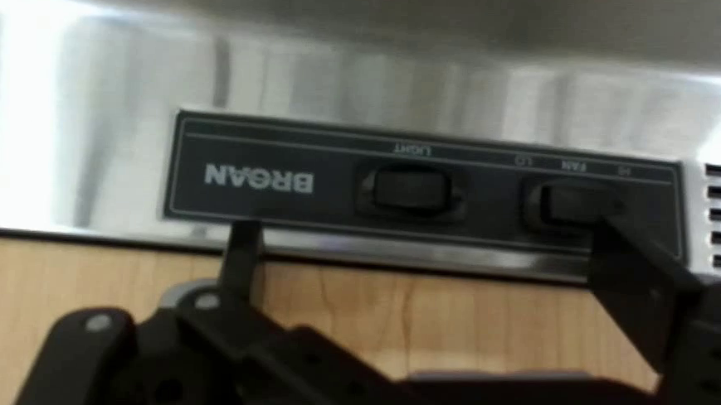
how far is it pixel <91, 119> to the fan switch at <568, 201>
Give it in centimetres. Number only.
13.2
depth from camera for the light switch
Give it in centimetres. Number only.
16.7
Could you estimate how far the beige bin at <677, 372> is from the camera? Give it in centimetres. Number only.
No beige bin in this image
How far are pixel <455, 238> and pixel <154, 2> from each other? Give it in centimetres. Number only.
10.5
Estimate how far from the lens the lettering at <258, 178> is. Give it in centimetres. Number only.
16.3
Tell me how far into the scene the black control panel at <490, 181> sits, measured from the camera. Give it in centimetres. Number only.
17.3
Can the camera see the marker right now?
No
